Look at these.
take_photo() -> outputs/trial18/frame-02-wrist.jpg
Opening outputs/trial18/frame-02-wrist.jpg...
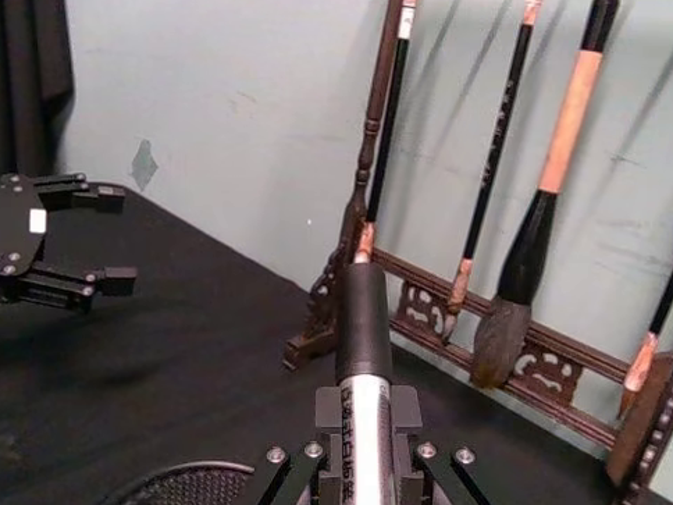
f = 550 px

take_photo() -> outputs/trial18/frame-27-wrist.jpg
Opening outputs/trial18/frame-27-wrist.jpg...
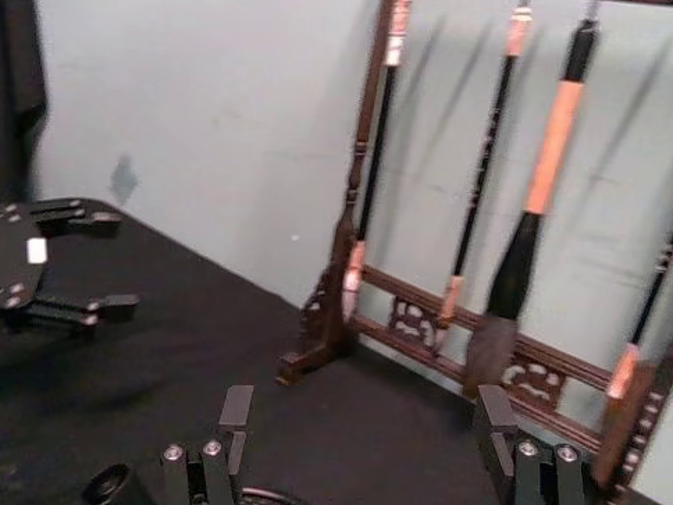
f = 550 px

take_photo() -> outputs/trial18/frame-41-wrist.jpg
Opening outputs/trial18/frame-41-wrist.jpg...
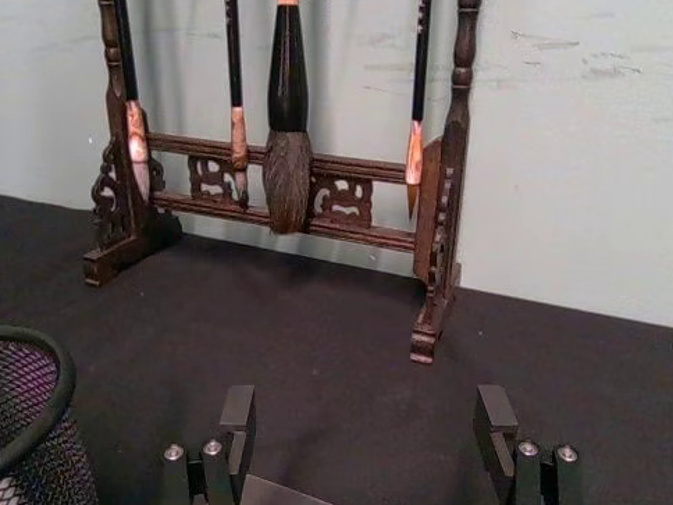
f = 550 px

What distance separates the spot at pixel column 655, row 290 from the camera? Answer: 14.1 inches
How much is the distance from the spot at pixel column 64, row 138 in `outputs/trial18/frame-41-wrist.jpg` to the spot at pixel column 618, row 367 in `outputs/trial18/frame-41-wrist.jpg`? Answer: 20.0 inches
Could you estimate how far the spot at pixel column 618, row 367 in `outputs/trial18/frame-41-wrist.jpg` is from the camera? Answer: 12.7 inches
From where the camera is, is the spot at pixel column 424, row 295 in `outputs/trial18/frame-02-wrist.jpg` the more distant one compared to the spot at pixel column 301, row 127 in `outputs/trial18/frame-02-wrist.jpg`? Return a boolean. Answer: false
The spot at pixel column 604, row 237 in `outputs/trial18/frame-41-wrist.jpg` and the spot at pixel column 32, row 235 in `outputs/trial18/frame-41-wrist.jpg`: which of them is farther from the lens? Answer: the spot at pixel column 32, row 235 in `outputs/trial18/frame-41-wrist.jpg`
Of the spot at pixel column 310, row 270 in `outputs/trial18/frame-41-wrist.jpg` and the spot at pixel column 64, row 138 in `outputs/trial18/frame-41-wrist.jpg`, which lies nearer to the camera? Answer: the spot at pixel column 310, row 270 in `outputs/trial18/frame-41-wrist.jpg`
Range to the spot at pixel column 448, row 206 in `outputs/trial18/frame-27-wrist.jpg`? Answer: 18.3 inches
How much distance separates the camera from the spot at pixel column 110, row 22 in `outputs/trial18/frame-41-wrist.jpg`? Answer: 14.6 inches
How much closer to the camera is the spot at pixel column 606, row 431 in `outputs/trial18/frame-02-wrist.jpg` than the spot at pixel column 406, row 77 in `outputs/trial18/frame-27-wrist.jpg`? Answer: 4.6 inches
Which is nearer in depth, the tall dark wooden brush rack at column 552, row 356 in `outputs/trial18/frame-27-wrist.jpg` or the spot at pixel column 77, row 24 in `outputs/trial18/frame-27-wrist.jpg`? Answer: the tall dark wooden brush rack at column 552, row 356 in `outputs/trial18/frame-27-wrist.jpg`
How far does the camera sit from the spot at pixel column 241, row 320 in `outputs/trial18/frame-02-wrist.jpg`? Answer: 20.3 inches
